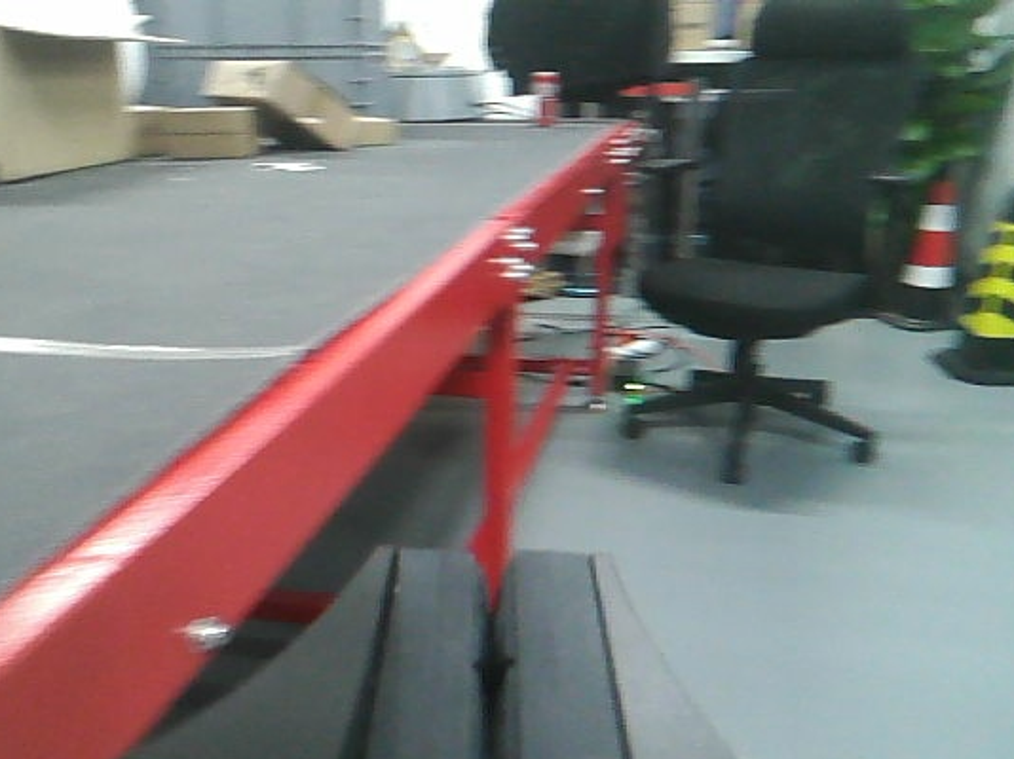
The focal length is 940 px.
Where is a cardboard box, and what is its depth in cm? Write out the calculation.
Position in the image: (300, 112)
Endpoints: (264, 131), (303, 70)
Size in the image = √((303 − 264)² + (131 − 70)²) = 72 px
Physical size ≈ 17.7 cm
Distance = focal length × physical size ÷ size in the image = 940 × 17.7 ÷ 72 = 231.1 cm
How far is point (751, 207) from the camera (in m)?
2.599
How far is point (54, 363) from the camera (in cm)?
70.0
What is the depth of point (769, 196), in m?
2.571
